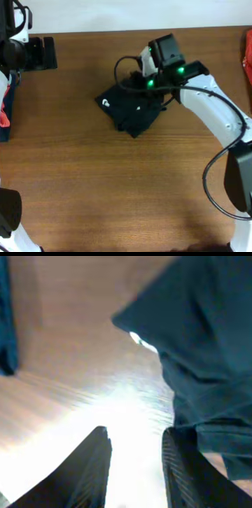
### Can you tell how far the black T-shirt located at (249, 348) is from the camera?
around 158 mm

### what depth is point (133, 482) at
around 294 mm

### From the camera's point of view, is point (29, 366) more than 250 mm away? (Y/N)
Y

